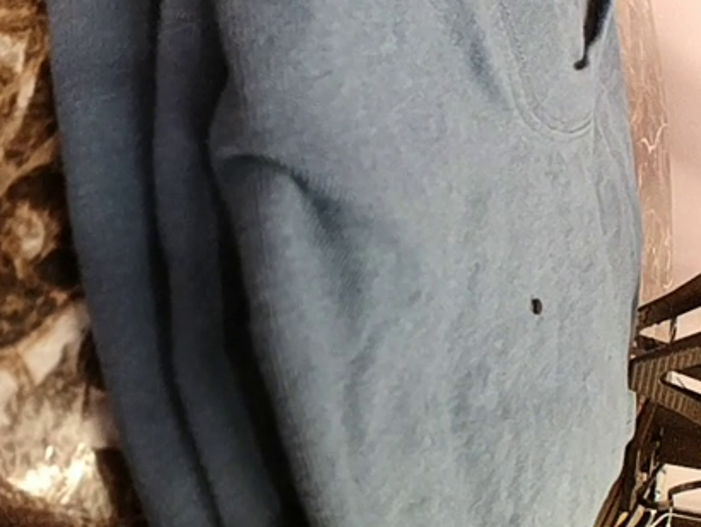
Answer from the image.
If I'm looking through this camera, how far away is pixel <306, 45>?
0.07 meters
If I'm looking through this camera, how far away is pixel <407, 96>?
0.10 meters
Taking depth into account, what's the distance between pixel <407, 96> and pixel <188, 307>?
0.05 meters
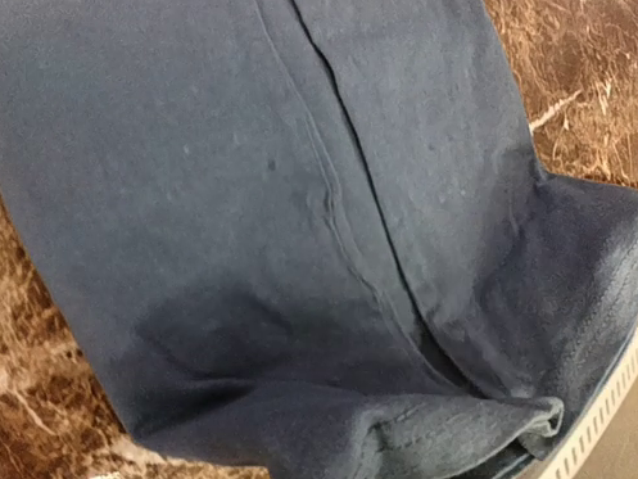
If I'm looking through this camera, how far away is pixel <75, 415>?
0.12 meters
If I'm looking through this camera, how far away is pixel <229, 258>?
0.15 meters
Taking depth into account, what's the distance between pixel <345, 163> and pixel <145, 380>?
0.11 meters
